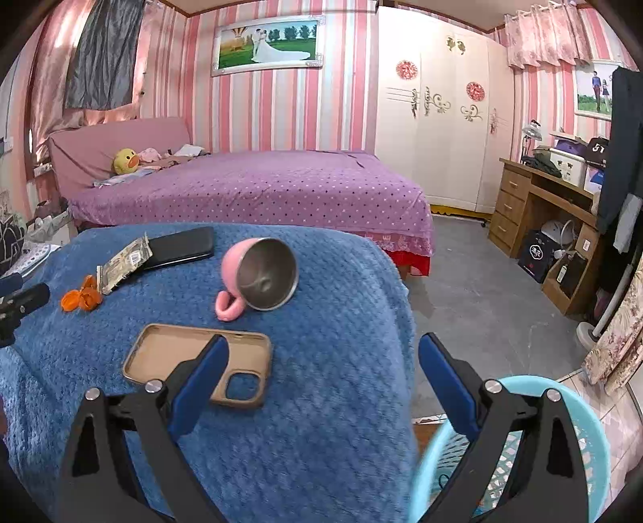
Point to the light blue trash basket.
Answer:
[583, 423]

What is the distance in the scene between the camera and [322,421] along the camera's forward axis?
0.523ft

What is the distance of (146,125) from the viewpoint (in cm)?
171.7

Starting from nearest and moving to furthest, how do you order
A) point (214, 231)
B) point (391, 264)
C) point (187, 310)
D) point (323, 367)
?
1. point (323, 367)
2. point (187, 310)
3. point (214, 231)
4. point (391, 264)

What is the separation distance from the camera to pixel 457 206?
226.7 centimetres

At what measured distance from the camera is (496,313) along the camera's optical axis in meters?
1.00

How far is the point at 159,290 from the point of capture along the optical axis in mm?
284

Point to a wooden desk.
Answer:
(555, 213)

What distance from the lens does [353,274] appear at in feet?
1.06

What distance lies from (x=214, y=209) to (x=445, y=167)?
2.14 metres

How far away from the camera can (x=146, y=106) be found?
1699mm

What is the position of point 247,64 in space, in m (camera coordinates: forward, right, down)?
(2.081, -0.865, -2.304)

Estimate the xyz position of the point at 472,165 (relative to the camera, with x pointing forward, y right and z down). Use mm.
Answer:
(2041, 1535, -1005)

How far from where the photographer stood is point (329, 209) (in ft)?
3.09

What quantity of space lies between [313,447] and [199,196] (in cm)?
102.9

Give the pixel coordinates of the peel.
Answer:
(80,298)

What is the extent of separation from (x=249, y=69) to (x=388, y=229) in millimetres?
2646

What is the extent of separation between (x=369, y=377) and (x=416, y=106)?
239.2 centimetres

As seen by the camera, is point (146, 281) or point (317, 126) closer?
point (146, 281)

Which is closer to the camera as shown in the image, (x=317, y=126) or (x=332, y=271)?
(x=332, y=271)
